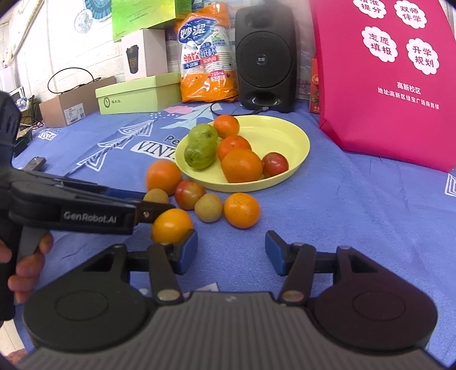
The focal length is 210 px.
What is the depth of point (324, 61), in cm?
24.7
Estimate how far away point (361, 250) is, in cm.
15.1
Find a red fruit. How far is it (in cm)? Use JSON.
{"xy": [274, 162], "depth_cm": 22.4}
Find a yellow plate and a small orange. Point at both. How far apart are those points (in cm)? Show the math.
Yellow plate: at (268, 134), depth ≈ 33.3 cm
Small orange: at (241, 208), depth ≈ 17.7 cm
Gap in the image plane ≈ 11.3 cm
Depth gap = 33.3 - 17.7 = 15.6 cm
Distance = √(gap in the image plane² + depth gap²) = √(11.3² + 15.6²) = 19.3 cm
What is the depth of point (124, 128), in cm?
41.4
